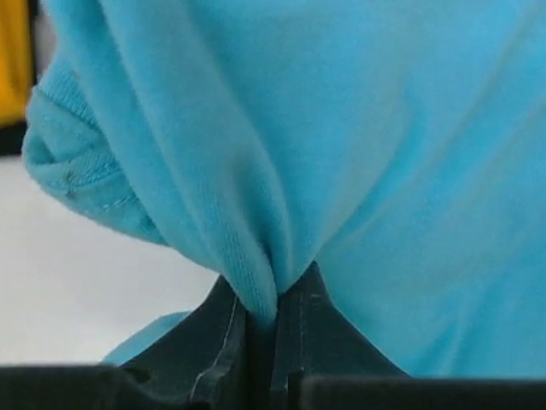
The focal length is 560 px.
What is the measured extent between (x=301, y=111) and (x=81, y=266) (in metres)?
0.19

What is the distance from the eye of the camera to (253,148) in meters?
0.11

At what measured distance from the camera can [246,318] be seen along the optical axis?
0.10 metres

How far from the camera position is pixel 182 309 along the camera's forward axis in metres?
0.28

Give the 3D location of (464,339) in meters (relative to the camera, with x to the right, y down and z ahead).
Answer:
(0.078, 0.055, 0.223)

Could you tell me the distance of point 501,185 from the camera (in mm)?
218

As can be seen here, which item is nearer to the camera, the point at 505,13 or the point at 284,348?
the point at 284,348

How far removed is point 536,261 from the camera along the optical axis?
227 millimetres

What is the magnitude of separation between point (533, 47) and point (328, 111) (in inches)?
4.77

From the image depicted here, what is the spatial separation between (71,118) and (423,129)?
4.36 inches

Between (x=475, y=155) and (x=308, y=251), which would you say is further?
(x=475, y=155)

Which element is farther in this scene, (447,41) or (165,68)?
(447,41)

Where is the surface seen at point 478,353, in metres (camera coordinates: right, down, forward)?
(0.084, 0.061, 0.223)

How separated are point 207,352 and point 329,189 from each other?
0.187 feet

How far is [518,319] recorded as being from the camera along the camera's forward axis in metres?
0.23

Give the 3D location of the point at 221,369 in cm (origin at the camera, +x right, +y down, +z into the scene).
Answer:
(-0.7, 2.2, 7.6)

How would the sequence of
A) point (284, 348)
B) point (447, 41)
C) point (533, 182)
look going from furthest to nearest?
1. point (533, 182)
2. point (447, 41)
3. point (284, 348)

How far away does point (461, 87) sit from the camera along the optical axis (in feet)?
0.62

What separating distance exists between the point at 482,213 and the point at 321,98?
11.0 centimetres

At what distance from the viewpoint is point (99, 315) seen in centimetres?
28.8

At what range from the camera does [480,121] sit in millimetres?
207

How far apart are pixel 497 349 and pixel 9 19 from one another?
0.25 meters

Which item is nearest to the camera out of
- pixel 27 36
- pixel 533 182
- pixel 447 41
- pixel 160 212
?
pixel 160 212
